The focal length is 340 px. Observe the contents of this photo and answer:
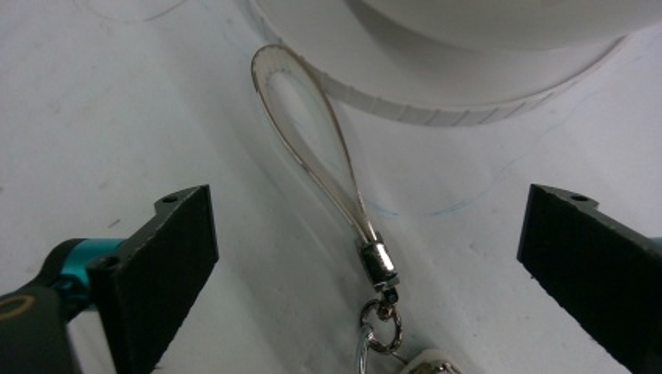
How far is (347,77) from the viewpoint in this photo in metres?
0.116

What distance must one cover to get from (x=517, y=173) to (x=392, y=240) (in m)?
0.054

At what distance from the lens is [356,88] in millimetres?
115

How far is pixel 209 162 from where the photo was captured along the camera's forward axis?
125mm

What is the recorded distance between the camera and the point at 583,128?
0.422ft

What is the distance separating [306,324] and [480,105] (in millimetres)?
97

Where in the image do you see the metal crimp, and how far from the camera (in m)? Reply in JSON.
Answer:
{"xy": [378, 264], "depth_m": 0.117}

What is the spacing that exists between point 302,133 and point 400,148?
0.037m

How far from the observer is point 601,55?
4.71 inches

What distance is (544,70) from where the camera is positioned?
4.61 inches

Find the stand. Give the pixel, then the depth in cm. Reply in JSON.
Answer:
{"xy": [436, 109], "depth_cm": 11.5}

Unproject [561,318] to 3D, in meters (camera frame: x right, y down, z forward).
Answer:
(0.083, 0.047, 0.121)

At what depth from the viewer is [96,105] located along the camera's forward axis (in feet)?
0.417

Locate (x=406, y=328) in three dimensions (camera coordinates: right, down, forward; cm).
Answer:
(2.7, 5.0, 12.0)

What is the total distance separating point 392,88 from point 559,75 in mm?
60

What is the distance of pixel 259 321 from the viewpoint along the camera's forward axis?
0.119 metres

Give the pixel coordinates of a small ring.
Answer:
(383,326)
